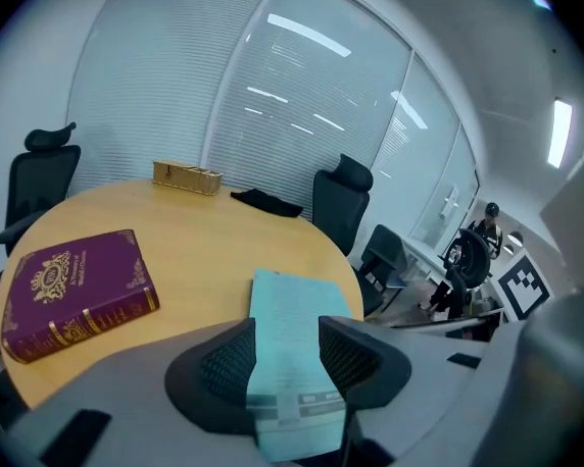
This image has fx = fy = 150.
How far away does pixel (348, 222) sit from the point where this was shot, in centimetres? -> 102.1 cm
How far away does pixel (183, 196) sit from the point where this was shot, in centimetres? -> 49.6 cm
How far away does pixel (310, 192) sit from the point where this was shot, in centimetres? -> 101.3 cm
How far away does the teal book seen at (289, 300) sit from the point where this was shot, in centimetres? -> 22.1 cm
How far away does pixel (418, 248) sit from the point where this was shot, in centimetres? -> 128.7 cm
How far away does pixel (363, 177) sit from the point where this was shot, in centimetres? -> 92.0 cm
